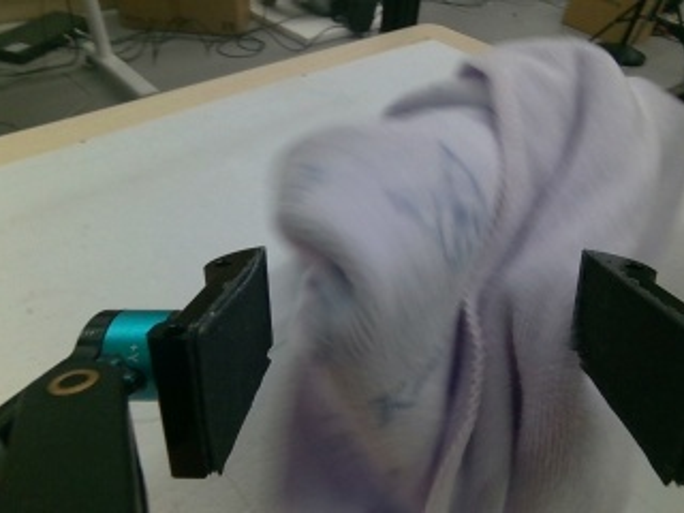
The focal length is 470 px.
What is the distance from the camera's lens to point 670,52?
2.452m

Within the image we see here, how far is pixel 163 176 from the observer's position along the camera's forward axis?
321 millimetres

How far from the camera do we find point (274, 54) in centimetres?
205.4

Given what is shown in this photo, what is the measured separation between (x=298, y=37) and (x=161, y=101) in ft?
6.359

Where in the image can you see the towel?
(479, 289)

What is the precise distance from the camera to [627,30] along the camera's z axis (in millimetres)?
2325

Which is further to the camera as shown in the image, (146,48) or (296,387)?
(146,48)

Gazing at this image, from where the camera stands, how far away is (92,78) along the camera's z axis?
5.896 feet

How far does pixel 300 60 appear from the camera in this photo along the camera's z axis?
1.695 feet

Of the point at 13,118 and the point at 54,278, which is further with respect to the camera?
the point at 13,118

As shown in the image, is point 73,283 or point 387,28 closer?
point 73,283

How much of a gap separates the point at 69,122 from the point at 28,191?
11.7cm

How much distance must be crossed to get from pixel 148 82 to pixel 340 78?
147.3 cm

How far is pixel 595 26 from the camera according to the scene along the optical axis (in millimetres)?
2467

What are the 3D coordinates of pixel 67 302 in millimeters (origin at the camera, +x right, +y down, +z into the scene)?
(-137, 23, 242)

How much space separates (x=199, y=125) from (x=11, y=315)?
19.5 cm

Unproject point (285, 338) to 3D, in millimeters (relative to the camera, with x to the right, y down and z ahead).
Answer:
(-27, 40, 231)

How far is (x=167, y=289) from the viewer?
25.1cm
